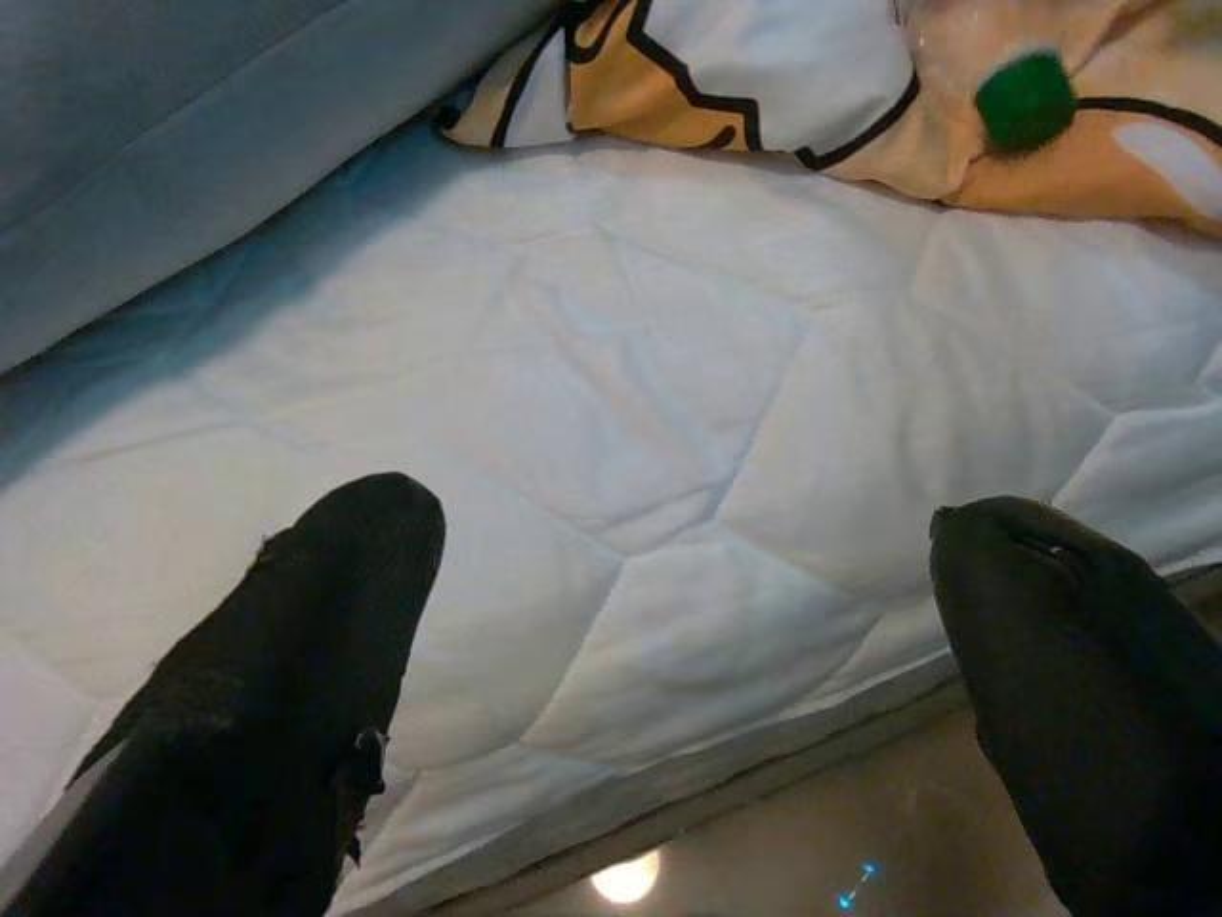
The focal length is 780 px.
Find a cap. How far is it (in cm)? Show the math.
Position in the image: (1030, 100)
Edge pixels: (1011, 62), (1039, 147)
Span in the image = sqrt((1039 - 1011)^2 + (147 - 62)^2) = 89 px
True span: about 3.1 cm
Distance = focal length * true span / span in the image = 780 * 3.1 / 89 = 27.2 cm
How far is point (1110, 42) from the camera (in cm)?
26.8
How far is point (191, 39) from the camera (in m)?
0.222
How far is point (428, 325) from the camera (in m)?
0.296
